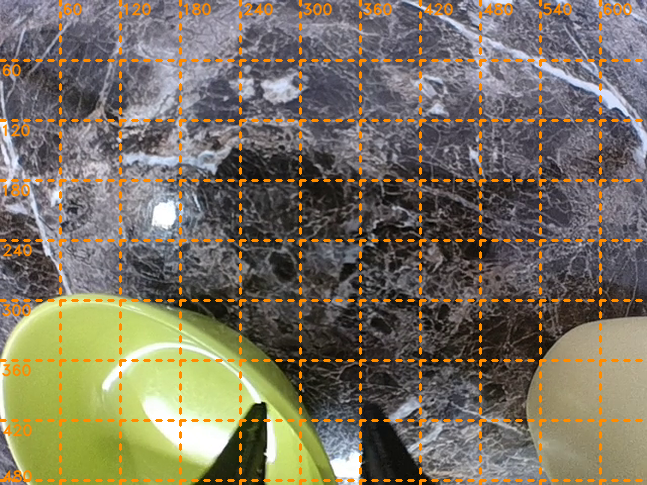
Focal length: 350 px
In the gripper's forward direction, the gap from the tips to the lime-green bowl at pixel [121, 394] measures 11 mm.
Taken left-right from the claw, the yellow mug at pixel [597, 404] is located 80 mm right.
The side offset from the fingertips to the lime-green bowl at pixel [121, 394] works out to 73 mm left.
